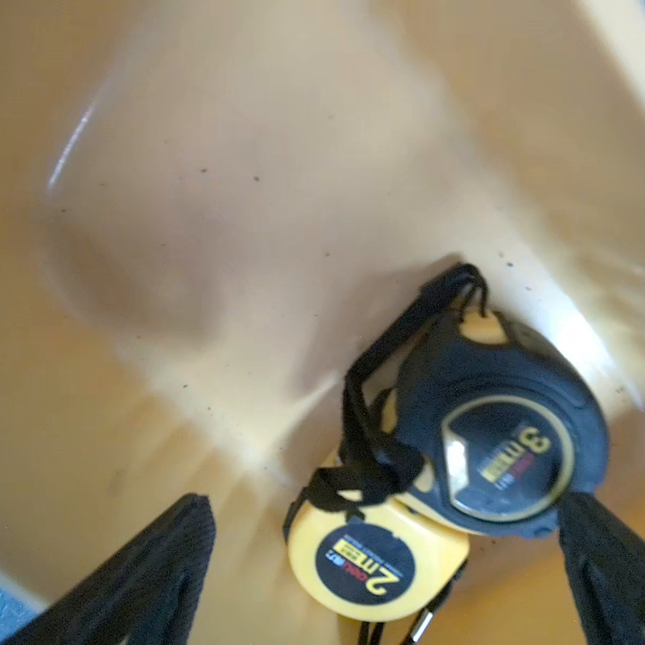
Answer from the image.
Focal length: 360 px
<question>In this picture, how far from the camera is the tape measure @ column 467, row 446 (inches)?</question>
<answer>3.9 in</answer>
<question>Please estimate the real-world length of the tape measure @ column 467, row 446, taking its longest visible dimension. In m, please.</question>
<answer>0.117 m</answer>
